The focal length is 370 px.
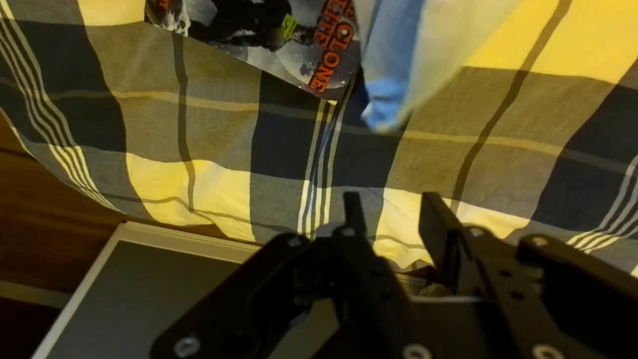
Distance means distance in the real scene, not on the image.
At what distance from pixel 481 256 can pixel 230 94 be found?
307 mm

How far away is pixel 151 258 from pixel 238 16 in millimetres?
1698

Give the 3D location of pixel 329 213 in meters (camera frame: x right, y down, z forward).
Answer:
(0.008, 0.039, 0.432)

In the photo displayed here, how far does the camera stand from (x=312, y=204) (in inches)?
16.83

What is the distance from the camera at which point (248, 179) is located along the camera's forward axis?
1.391 ft

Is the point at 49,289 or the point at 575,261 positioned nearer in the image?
the point at 575,261

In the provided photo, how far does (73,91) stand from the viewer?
38.2 cm

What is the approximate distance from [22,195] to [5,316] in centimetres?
110.9

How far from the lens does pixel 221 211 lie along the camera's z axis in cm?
46.8

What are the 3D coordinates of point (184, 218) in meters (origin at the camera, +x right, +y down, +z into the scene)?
(-0.194, 0.053, 0.513)

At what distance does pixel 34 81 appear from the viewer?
377 millimetres

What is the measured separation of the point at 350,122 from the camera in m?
0.35

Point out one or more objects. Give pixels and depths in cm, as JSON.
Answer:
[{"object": "magazine", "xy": [279, 45], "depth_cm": 30.5}]

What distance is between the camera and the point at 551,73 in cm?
30.4

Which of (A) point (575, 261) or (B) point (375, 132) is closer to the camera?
(A) point (575, 261)

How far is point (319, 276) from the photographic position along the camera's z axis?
119 mm

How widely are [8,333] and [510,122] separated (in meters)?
3.03

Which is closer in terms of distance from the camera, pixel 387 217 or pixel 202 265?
pixel 387 217
